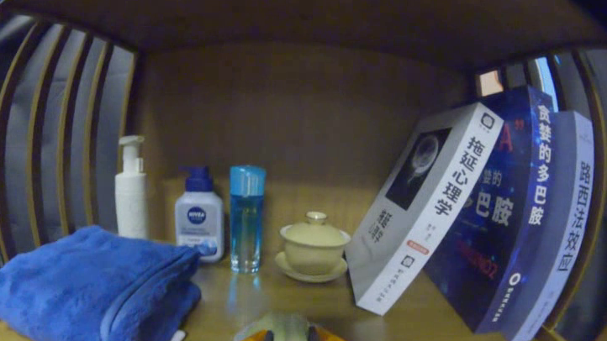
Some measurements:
Compare the depth of point (415, 82) and the lidded cup at (314, 246). Which is farther?
(1) point (415, 82)
(2) the lidded cup at (314, 246)
(1)
Compare the depth of point (460, 107) and point (421, 335). Which is farther?
(1) point (421, 335)
(2) point (460, 107)
(2)
Compare the depth of point (153, 299) and point (171, 312). Which is farther?
(1) point (171, 312)
(2) point (153, 299)
(1)
Compare the depth of point (341, 203) and point (454, 305). Which is farther?
(1) point (454, 305)
(2) point (341, 203)
(2)
